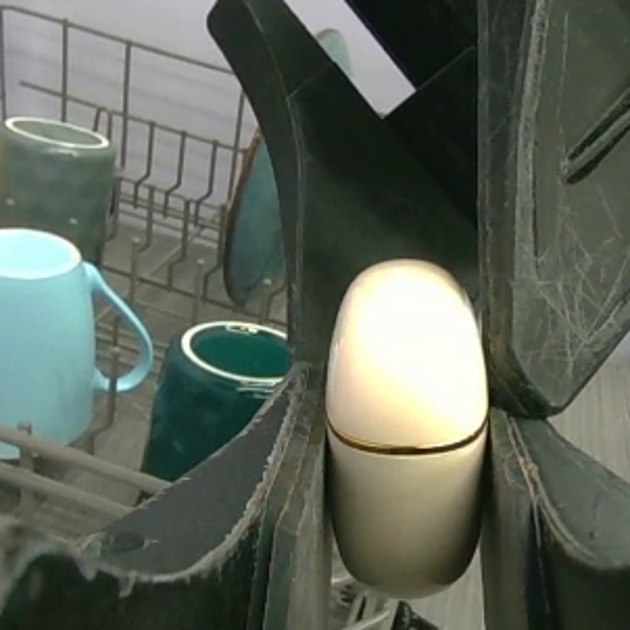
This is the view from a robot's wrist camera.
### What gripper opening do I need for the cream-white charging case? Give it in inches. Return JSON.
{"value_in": 0.8}

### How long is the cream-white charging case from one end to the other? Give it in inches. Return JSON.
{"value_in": 1.9}

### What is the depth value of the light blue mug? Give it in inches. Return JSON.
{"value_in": 15.9}

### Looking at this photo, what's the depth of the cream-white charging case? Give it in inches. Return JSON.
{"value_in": 4.1}

